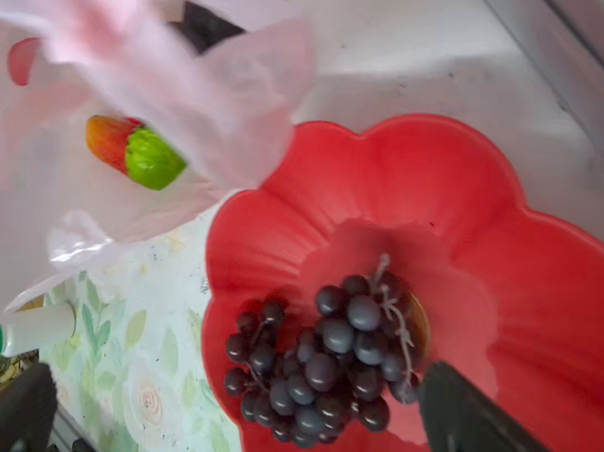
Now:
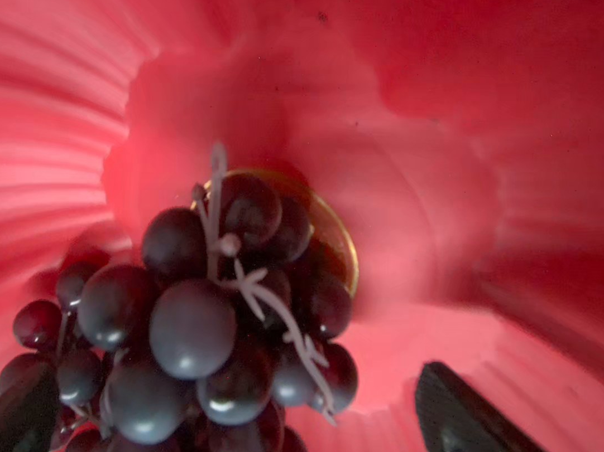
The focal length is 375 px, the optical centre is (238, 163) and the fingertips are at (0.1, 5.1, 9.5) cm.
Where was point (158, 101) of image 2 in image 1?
[351, 235]
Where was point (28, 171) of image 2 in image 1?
[275, 247]
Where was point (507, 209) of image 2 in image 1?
[503, 329]
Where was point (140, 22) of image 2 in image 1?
[357, 203]
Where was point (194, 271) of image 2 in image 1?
[366, 294]
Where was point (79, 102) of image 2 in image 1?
[314, 225]
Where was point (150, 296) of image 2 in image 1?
[346, 303]
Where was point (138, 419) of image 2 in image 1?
[334, 339]
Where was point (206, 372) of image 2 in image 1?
[369, 328]
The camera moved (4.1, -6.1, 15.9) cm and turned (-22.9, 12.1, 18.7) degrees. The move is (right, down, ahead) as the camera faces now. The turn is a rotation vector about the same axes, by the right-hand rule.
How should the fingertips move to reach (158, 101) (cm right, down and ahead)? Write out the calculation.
Match in image 1: (351, 235)
Lens distortion: small
With the camera's turn undone = (351, 235) rotated by (22.9, -12.1, -18.7) degrees = (263, 59)
Parallax in x = 263 - 158 = 105 px
Pixels from centre = 263 - 238 = 25 px
Depth = (focal length × move right - pixels from centre × move ahead) / parallax = (375 × 4.1 - 25 × 15.9) / 105 = (1537.5 - 397.5) / 105 = 1140 / 105 = 10.9 cm
Right of the camera = (x - centre x) × depth / focal length = (158 - 238) × 10.9 / 375 = -2.3 cm
Down from the camera = (y - centre y) × depth / focal length = (101 - 163) × 10.9 / 375 = -1.8 cm
Offset = (right, down, depth) - fingertips = (-2.3, -1.8, 10.9) - (0.1, 5.1, 9.5) = (-2.4, -6.9, 1.4) cm
If I closed now, would that point be between the fingertips? no
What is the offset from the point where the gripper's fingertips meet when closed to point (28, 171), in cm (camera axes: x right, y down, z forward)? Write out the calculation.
Match in image 1: (275, 247)
Lens distortion: small
With the camera's turn undone = (275, 247) rotated by (22.9, -12.1, -18.7) degrees = (196, 94)
Parallax in x = 196 - 28 = 168 px
Pixels from centre = 196 - 238 = -42 px
Depth = (focal length × move right - pixels from centre × move ahead) / parallax = (375 × 4.1 - (-42) × 15.9) / 168 = (1537.5 - (-667.8)) / 168 = 2205.3 / 168 = 13.1 cm
Right of the camera = (x - centre x) × depth / focal length = (28 - 238) × 13.1 / 375 = -7.3 cm
Down from the camera = (y - centre y) × depth / focal length = (171 - 163) × 13.1 / 375 = 0.3 cm
Offset = (right, down, depth) - fingertips = (-7.3, 0.3, 13.1) - (0.1, 5.1, 9.5) = (-7.4, -4.8, 3.6) cm
If I closed now, would that point be between the fingertips? no
